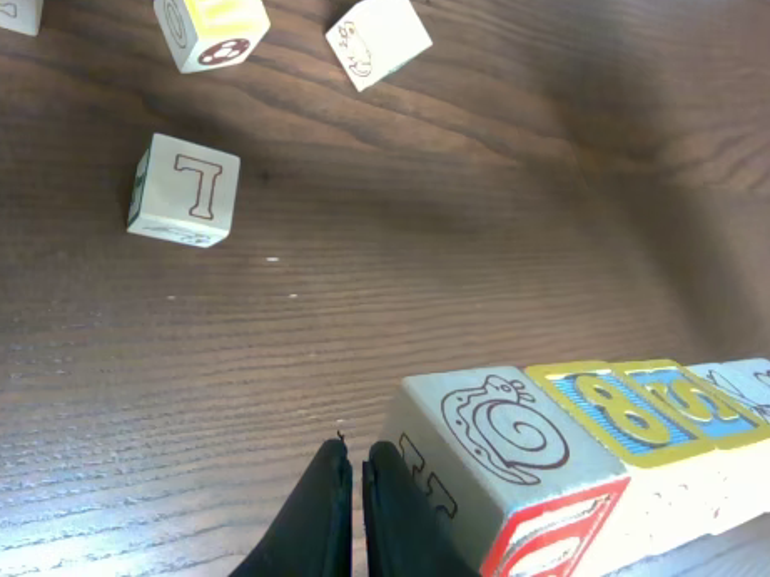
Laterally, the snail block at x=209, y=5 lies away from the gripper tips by 0.05 metres left.
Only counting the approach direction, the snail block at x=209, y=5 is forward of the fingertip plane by 0.14 metres.
